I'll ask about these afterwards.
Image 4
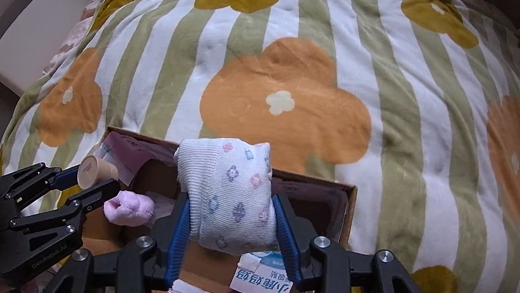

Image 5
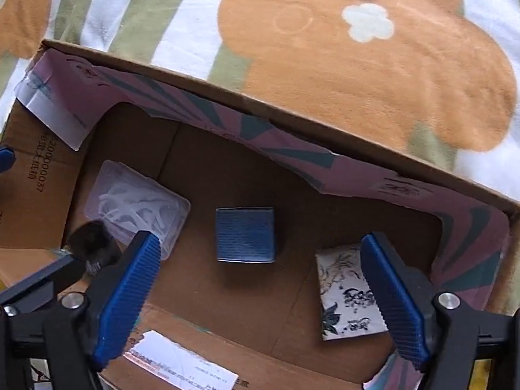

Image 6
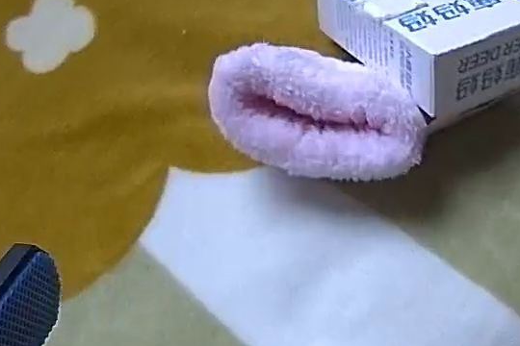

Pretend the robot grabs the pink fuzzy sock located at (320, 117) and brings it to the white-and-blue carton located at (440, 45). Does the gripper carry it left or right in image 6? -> Right.
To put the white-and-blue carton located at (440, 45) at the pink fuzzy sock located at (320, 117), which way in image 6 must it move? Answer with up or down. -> Down.
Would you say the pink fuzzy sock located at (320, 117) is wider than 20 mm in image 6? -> Yep.
